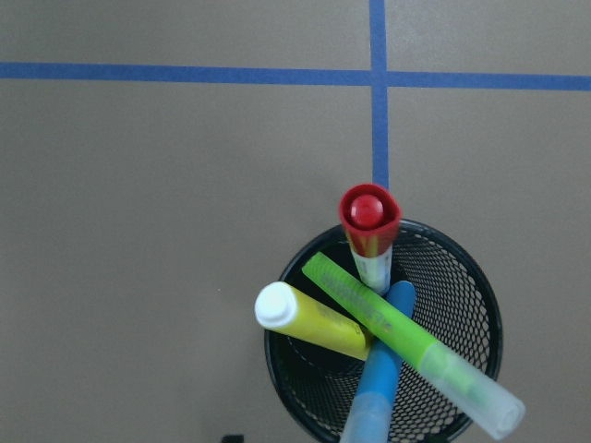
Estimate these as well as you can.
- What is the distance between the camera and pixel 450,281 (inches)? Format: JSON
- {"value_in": 8}
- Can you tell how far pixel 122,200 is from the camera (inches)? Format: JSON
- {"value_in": 10}
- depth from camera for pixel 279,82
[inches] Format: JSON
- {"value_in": 10}
